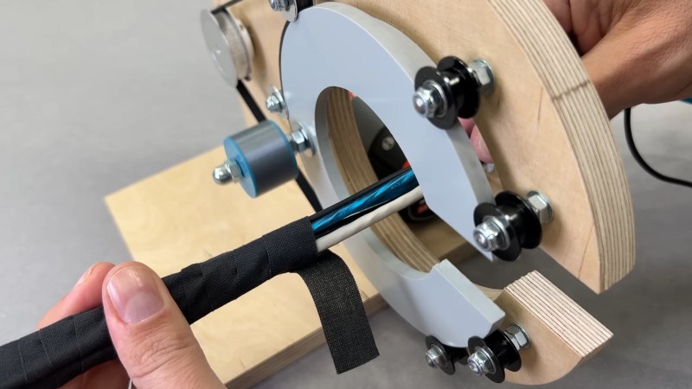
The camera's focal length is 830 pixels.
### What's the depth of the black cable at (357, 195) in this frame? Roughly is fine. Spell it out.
three hundred sixty-one millimetres

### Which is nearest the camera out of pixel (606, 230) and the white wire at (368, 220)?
pixel (606, 230)

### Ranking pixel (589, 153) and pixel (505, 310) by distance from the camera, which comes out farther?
pixel (505, 310)

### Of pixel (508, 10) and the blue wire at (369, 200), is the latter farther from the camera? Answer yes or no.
yes

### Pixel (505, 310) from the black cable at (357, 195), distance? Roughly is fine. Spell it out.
eighty millimetres

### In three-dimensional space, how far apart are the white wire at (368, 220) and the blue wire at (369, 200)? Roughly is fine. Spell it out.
nine millimetres

